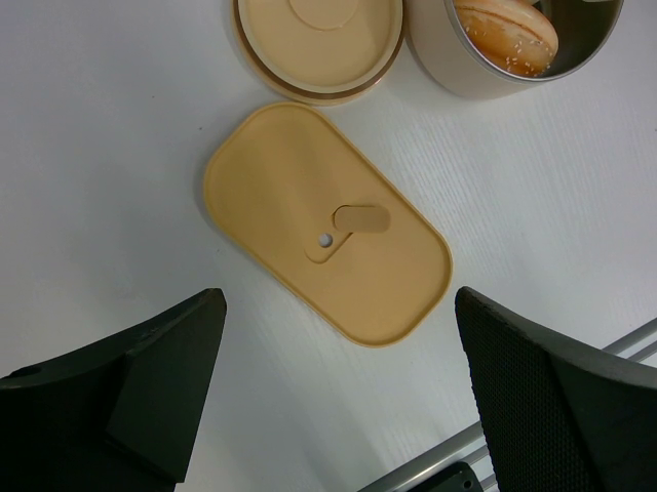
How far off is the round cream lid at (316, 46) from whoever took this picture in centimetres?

Looks like 26.0 cm.

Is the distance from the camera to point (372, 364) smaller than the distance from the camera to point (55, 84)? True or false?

false

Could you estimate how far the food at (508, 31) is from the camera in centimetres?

23.1 cm, roughly.

